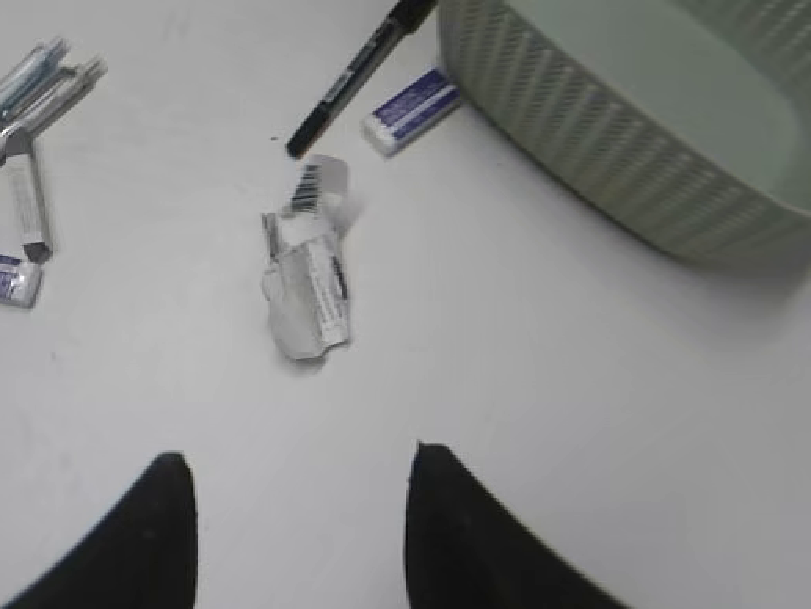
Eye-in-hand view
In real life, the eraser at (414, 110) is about 5.0 cm long.
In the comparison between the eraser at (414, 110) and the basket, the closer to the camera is the basket.
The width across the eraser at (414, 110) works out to 2.3 cm.
